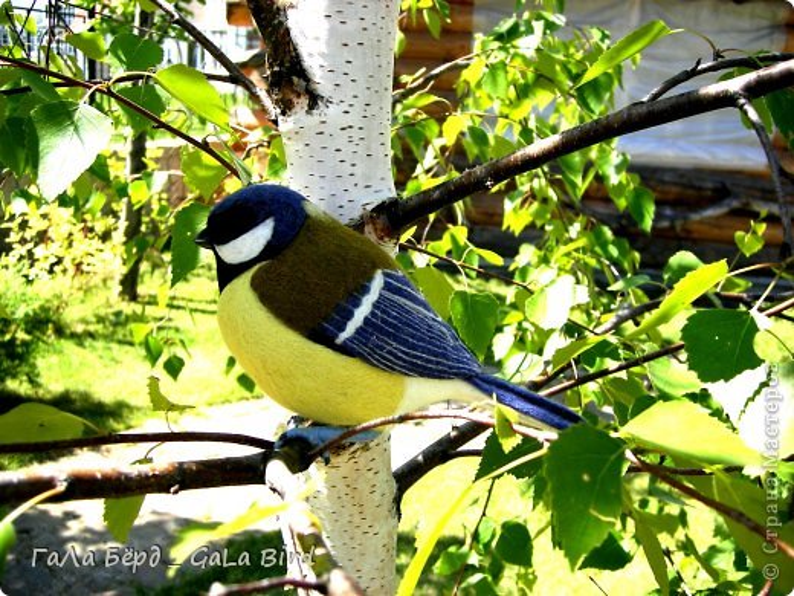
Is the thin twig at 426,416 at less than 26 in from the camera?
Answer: Yes
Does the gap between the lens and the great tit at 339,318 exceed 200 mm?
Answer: Yes
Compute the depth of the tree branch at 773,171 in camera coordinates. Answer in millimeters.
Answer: 460 mm
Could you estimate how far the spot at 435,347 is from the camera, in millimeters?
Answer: 511 mm
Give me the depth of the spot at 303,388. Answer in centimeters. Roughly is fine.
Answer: 49 cm
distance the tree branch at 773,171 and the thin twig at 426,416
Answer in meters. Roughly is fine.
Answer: 0.15 m
